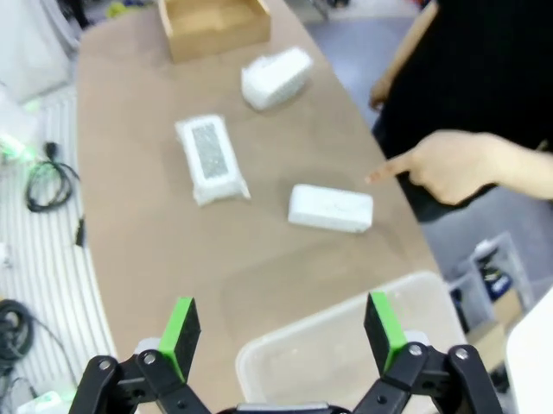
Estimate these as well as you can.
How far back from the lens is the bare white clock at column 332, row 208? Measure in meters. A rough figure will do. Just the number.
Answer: 0.49
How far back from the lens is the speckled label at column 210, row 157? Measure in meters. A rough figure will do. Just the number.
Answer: 0.51
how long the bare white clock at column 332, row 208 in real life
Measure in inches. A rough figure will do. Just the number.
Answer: 5
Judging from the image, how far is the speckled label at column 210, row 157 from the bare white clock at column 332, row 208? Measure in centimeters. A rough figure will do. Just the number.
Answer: 22
